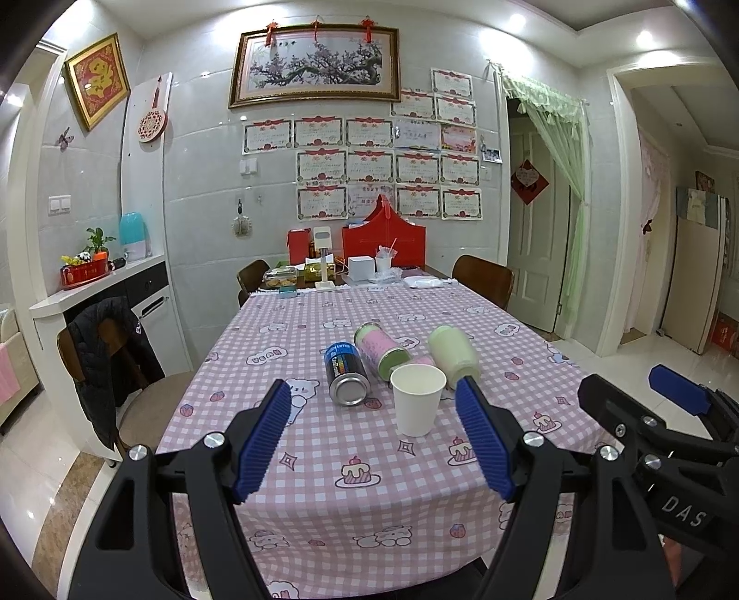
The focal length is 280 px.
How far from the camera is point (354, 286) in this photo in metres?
1.090

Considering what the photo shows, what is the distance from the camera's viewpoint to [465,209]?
62.98 inches

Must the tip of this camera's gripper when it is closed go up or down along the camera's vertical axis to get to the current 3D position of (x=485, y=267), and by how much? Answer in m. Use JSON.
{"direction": "up", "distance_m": 0.217}

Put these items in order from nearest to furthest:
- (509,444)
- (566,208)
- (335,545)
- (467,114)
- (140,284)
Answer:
(509,444) → (335,545) → (140,284) → (467,114) → (566,208)

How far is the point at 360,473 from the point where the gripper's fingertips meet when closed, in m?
0.249

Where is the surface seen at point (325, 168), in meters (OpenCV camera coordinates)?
(-0.248, -0.755, 1.394)

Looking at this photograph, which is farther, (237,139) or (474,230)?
(474,230)

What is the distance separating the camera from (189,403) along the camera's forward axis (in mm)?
411

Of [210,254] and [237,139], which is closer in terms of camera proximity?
[237,139]

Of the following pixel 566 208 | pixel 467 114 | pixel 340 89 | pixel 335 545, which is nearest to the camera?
pixel 335 545

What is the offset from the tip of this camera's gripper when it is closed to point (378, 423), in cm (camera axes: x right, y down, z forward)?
(1.1, 13.8, 27.2)

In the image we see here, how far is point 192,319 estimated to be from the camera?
152.5cm

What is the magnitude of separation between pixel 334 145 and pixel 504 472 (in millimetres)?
1609

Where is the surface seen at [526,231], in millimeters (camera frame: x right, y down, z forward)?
(1433, -711, 2293)

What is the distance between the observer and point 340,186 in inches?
56.72

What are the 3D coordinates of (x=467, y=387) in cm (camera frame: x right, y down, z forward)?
(3.8, 3.1, 10.4)

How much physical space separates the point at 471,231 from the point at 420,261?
479mm

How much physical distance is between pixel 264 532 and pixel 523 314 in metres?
2.783

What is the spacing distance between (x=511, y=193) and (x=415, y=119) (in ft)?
4.645

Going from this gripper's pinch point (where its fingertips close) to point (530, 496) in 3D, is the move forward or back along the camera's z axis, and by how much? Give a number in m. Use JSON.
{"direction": "back", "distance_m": 0.078}

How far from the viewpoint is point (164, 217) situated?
1284mm

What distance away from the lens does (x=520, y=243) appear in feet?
7.795

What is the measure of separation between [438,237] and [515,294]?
1.400 meters

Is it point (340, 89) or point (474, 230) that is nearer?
point (340, 89)

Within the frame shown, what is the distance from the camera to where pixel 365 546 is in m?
0.298

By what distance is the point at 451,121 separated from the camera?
1.394 meters

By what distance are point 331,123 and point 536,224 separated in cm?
193.7
